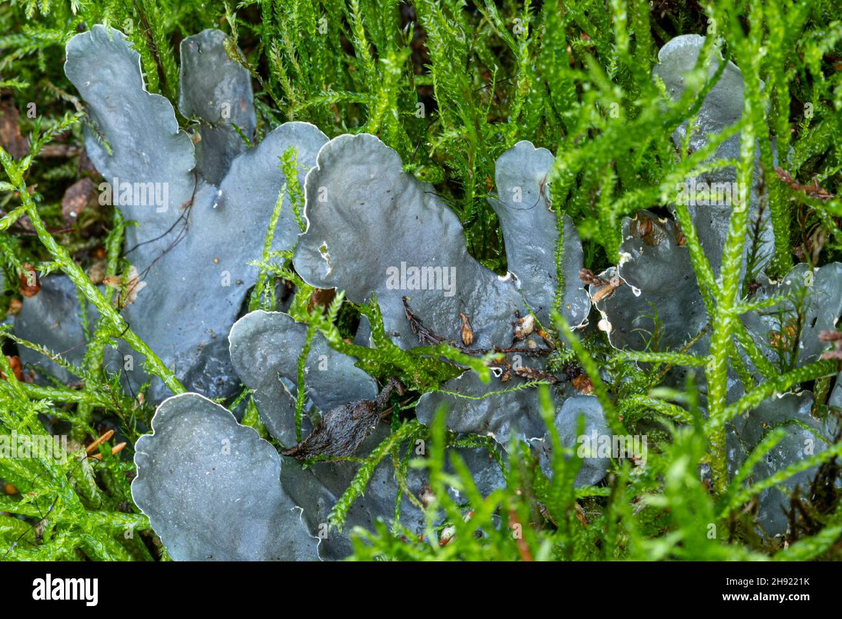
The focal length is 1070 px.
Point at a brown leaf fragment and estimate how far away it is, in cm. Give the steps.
Pixel: (344, 427)
Endpoints: (296, 459), (403, 386)
Size in pixels = √((403 − 296)² + (459 − 386)²) = 130 px
Physical size ≈ 2.1 cm
Distance = focal length × physical size ÷ size in pixels = 1070 × 2.1 ÷ 130 = 17.3 cm
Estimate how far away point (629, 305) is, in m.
0.174
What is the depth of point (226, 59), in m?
0.196
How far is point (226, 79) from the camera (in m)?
0.197
